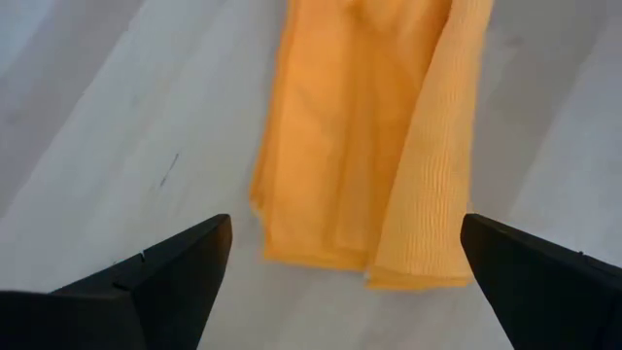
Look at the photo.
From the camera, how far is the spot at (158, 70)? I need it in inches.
8.2
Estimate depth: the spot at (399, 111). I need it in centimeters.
21.4
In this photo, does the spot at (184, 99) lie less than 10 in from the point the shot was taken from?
Yes.
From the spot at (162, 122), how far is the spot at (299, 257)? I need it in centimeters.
12.6
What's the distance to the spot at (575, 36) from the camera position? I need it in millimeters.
229
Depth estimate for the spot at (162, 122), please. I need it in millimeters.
206
